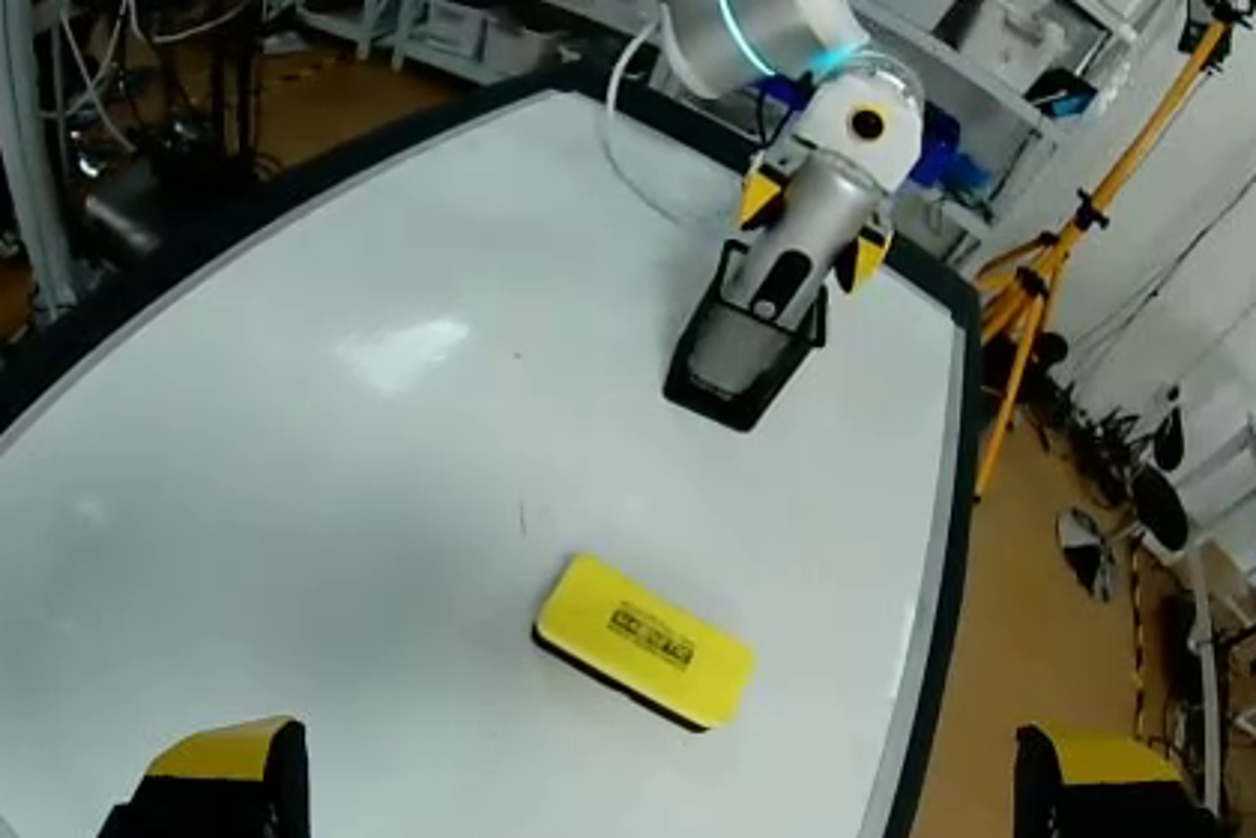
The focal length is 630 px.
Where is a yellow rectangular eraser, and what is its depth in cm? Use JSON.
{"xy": [602, 624], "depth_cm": 30.5}
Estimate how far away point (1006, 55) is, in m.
1.32
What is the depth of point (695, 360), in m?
0.42
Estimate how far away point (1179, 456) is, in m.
1.38
